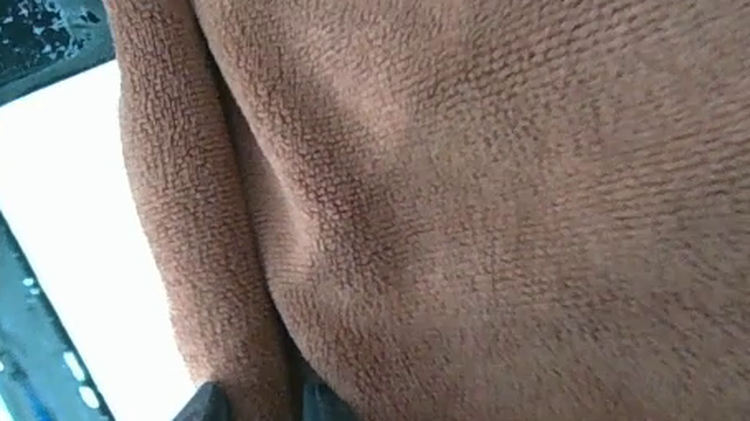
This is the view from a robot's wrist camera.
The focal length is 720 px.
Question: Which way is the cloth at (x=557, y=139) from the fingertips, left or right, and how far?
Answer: Right 1.6 inches.

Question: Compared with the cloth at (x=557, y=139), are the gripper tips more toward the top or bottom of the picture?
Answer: Bottom.

